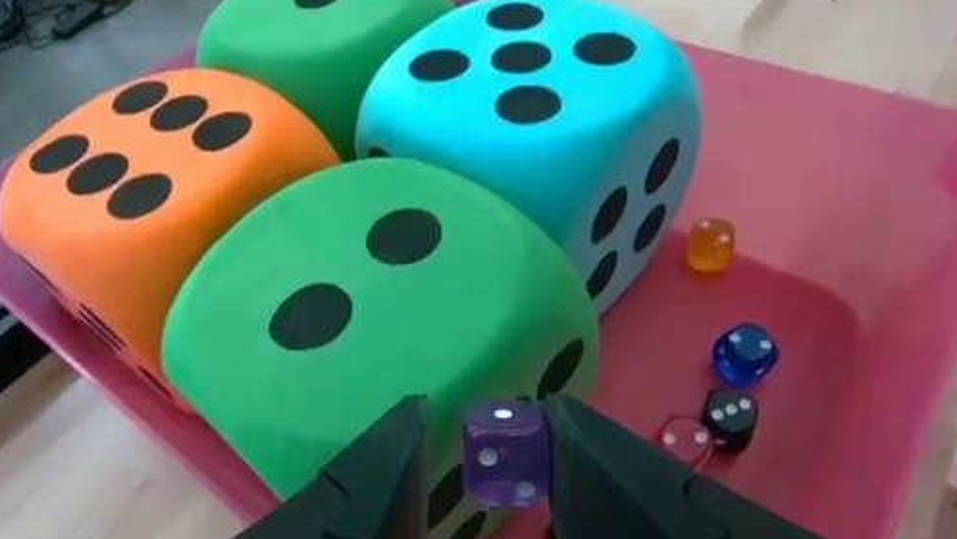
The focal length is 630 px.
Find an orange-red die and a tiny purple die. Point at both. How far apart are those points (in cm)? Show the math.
Orange-red die: at (151, 168), depth ~ 16.4 cm
Tiny purple die: at (507, 437), depth ~ 9.9 cm
Gap in the image plane ~ 10.3 cm
Depth gap = 16.4 - 9.9 = 6.5 cm
Distance = sqrt(gap in the image plane**2 + depth gap**2) = sqrt(10.3**2 + 6.5**2) = 12.2 cm
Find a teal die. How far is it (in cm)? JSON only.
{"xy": [532, 93], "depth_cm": 16.4}
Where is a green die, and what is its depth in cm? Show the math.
Pixel: (386, 291)
Edge pixels: (278, 496), (486, 191)
Apparent size = sqrt((486 - 278)**2 + (496 - 191)**2) = 369 px
True size ~ 7.8 cm
Depth = focal length * true size / apparent size = 630 * 7.8 / 369 = 13.3 cm
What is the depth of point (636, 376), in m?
0.199
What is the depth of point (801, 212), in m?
0.200
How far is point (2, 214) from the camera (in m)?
0.166
